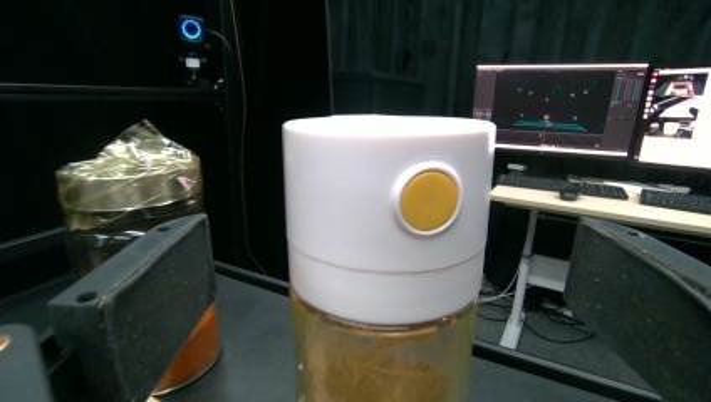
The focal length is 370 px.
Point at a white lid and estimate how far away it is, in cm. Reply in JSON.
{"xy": [388, 173], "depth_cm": 7.8}
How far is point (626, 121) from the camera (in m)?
1.54
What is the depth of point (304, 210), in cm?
9.1
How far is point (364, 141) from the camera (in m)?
0.08
